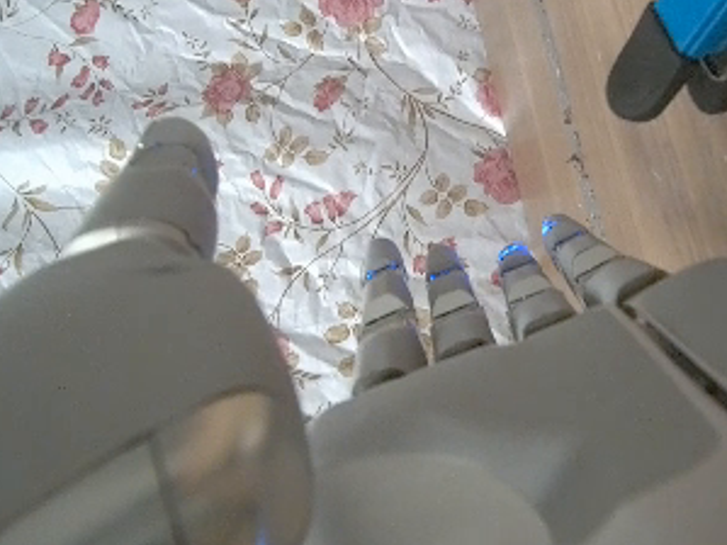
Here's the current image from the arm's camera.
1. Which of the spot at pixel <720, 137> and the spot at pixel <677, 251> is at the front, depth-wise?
the spot at pixel <720, 137>
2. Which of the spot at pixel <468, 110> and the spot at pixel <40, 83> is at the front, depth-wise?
the spot at pixel <468, 110>
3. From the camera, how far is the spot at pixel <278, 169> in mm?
About 611 mm from the camera.
